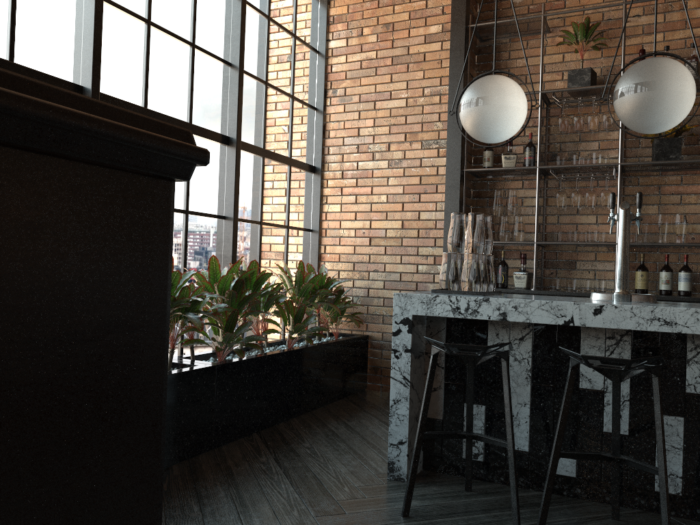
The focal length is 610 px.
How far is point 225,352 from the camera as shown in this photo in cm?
348

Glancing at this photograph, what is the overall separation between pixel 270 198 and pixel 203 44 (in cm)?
125

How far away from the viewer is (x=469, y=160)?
5.06 meters

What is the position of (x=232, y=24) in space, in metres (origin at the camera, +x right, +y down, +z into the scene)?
(-0.83, -1.67, 4.26)

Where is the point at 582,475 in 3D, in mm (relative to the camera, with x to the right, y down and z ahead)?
(1044, 958, 2728)

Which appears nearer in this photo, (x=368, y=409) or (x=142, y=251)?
(x=142, y=251)

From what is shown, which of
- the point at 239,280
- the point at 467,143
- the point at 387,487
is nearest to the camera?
the point at 387,487

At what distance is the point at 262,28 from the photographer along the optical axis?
4598 millimetres

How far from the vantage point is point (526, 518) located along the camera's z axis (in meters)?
2.51

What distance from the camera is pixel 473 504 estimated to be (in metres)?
2.64

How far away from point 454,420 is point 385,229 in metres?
2.35

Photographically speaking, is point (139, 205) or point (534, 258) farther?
point (534, 258)

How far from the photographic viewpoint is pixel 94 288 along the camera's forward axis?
588 mm

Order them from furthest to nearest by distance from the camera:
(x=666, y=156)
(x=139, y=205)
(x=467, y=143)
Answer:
(x=467, y=143)
(x=666, y=156)
(x=139, y=205)

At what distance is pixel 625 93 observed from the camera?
2.71 m

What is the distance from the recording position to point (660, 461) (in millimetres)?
2193

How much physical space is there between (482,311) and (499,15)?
3354mm

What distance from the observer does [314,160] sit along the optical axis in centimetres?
535

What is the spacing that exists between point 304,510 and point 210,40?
3.04 meters

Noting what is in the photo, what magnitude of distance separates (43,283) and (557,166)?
14.5 ft

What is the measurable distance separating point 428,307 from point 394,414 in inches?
21.4

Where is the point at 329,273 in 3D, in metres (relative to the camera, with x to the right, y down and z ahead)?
(-0.18, 0.09, 5.28)

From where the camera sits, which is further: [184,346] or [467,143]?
[467,143]
